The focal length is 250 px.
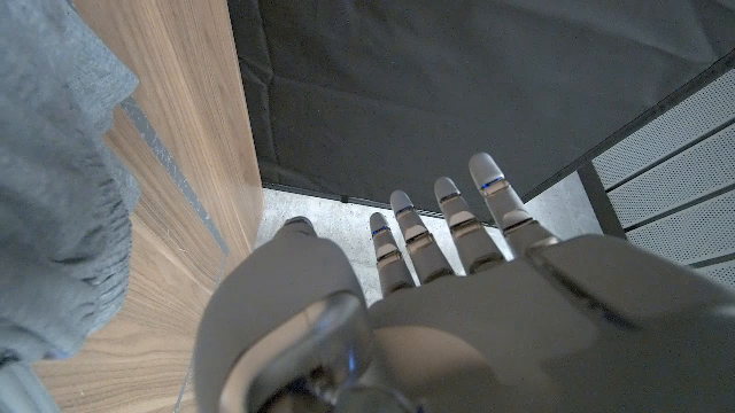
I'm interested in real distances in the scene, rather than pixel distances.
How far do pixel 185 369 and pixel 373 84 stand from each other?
23.17 inches

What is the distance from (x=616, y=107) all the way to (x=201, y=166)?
77.1 centimetres

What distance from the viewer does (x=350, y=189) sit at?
0.775 m

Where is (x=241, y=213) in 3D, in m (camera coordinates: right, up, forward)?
(-0.320, 0.011, 0.643)

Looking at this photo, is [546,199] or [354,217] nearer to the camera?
[354,217]

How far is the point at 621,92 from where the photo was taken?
0.475 meters

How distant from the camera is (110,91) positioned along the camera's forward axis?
0.674ft

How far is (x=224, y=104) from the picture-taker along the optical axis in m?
0.450

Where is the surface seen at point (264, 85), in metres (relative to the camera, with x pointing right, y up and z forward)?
(-0.202, 0.239, 0.496)

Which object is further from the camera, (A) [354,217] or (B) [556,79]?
(A) [354,217]

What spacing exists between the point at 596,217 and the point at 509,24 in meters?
1.469

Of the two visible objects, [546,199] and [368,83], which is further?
[546,199]

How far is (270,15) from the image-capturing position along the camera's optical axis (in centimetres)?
39.6

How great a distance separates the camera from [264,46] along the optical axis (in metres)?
0.434

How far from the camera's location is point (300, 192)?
31.93 inches

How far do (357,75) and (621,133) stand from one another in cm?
58.6

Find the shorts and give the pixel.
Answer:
[52,195]

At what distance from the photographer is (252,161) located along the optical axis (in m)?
0.647
